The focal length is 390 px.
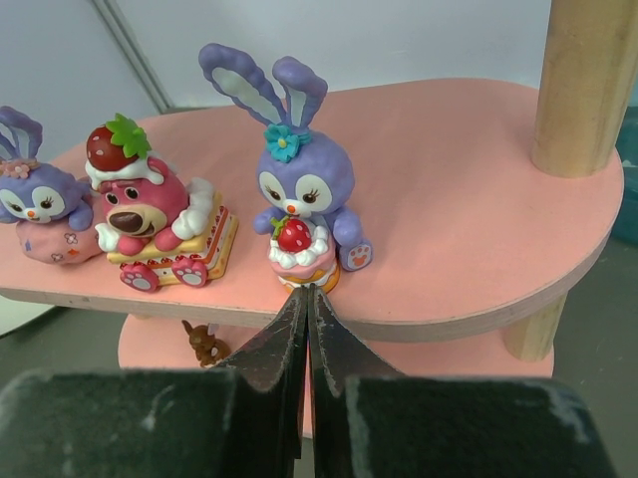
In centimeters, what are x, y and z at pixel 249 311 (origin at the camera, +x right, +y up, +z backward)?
(-2.8, -2.8, -16.1)

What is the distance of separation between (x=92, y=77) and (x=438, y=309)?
0.854m

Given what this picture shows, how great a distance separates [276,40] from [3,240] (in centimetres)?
55.0

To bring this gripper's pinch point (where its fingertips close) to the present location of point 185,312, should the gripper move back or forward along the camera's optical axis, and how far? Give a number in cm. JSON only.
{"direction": "forward", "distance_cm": 2.9}

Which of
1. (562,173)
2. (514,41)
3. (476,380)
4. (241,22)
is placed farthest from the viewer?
(241,22)

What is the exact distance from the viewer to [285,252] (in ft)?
0.472

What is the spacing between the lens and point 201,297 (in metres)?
0.173

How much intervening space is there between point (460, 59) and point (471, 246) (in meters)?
0.509

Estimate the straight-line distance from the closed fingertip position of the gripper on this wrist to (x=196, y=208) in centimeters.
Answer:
6.1

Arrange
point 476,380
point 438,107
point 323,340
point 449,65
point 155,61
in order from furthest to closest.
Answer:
point 155,61, point 449,65, point 438,107, point 323,340, point 476,380

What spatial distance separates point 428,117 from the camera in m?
0.219

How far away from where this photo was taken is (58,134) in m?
0.717

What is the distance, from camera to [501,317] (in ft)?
0.449

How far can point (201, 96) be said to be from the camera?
84.0cm

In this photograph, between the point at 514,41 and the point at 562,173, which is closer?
the point at 562,173

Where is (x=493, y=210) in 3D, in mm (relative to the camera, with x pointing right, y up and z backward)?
(72, 13, -161)

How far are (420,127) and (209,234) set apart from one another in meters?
0.127

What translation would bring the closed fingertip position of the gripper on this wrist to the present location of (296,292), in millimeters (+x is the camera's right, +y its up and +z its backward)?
(-4, 3, 13)

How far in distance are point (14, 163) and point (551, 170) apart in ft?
0.784

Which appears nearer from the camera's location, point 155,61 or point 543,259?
point 543,259

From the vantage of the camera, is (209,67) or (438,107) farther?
(438,107)

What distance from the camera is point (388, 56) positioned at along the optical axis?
0.602m

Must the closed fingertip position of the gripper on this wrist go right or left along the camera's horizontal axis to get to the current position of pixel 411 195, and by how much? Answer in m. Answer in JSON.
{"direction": "right", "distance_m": 0.046}

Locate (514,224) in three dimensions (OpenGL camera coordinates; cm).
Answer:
(7.7, 0.7, -15.3)

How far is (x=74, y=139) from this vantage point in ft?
2.434

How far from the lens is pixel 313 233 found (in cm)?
14.5

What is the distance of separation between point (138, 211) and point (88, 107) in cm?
75.5
